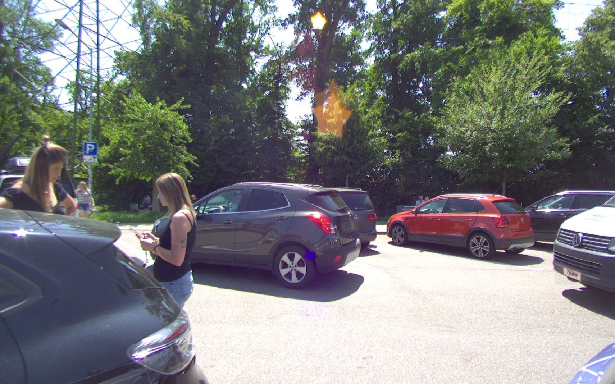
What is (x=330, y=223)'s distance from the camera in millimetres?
5551

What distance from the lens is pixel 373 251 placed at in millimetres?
9090

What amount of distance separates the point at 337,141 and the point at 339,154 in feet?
2.21

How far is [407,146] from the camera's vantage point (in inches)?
1094

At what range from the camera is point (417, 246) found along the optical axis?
9991mm

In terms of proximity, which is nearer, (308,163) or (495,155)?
(495,155)

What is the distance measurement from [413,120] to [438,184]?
15.6 ft

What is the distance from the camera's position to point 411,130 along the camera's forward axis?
25.0 metres

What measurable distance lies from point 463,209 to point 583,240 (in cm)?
392

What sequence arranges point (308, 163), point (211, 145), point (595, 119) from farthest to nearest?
point (308, 163) → point (211, 145) → point (595, 119)

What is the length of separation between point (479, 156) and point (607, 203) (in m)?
12.8

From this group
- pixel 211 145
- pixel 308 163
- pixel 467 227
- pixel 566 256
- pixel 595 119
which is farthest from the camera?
pixel 308 163

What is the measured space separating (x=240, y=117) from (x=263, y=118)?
88.3 inches

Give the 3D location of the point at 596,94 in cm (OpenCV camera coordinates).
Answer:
(1681, -548, 2088)

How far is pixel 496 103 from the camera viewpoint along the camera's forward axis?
18.1 meters

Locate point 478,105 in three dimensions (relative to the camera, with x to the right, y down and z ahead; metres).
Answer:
(8.63, -4.23, 18.08)

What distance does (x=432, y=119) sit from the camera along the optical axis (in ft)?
81.4

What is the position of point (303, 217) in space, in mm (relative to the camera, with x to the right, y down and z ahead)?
(-60, 381, 5579)

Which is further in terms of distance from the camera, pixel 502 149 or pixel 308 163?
pixel 308 163

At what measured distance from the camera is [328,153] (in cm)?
1794

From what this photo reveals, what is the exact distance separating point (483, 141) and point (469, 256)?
12424 mm

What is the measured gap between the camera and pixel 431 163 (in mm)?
24058

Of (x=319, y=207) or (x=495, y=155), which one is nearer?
(x=319, y=207)
